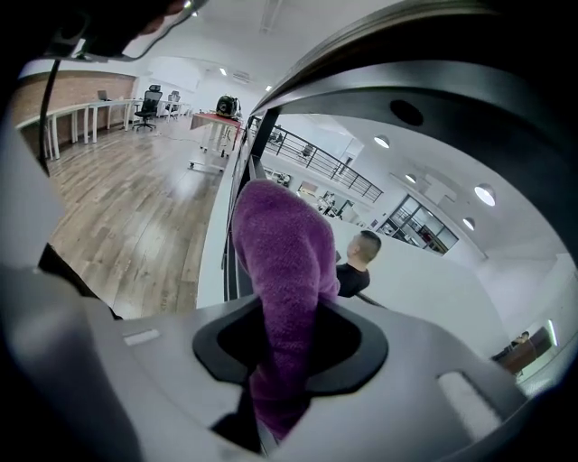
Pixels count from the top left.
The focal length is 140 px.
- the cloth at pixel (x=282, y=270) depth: 7.6 cm
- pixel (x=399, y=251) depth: 115.2 cm
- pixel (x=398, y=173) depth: 557.7 cm
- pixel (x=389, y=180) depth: 612.3 cm
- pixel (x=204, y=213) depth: 115.7 cm
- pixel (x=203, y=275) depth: 67.3 cm
